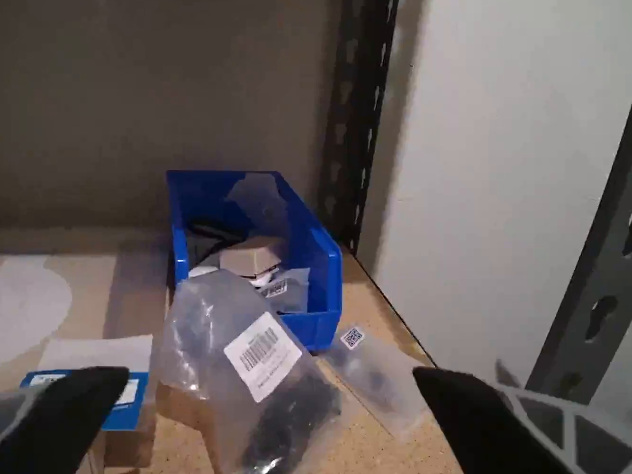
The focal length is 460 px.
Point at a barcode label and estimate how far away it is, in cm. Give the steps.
Location: (261, 396)
Edge pixels: (242, 332), (282, 380)
Size in pixels = √((282 − 242)² + (380 − 332)²) = 62 px
Actual size ≈ 3.1 cm
Depth = focal length × actual size ÷ size in pixels = 460 × 3.1 ÷ 62 = 23.0 cm
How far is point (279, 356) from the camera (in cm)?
23.4
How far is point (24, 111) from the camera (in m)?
0.393
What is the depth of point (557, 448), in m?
0.069
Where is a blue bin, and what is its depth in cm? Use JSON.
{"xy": [316, 312], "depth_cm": 31.4}
